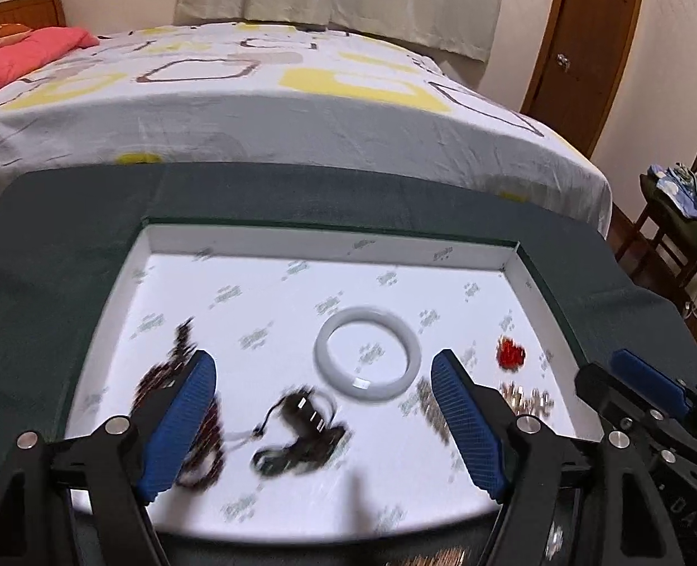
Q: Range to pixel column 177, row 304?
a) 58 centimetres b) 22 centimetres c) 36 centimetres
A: b
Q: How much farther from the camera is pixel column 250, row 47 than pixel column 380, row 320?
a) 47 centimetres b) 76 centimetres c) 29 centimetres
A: a
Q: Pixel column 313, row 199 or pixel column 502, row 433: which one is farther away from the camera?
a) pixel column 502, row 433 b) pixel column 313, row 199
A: b
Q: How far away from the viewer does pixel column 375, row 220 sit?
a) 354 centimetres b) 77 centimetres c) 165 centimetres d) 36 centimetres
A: d
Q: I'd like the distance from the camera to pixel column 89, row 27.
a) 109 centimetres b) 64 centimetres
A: a
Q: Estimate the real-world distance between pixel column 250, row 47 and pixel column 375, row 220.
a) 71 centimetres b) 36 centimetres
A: a
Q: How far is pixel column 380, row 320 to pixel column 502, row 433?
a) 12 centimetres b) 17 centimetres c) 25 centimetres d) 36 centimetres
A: b
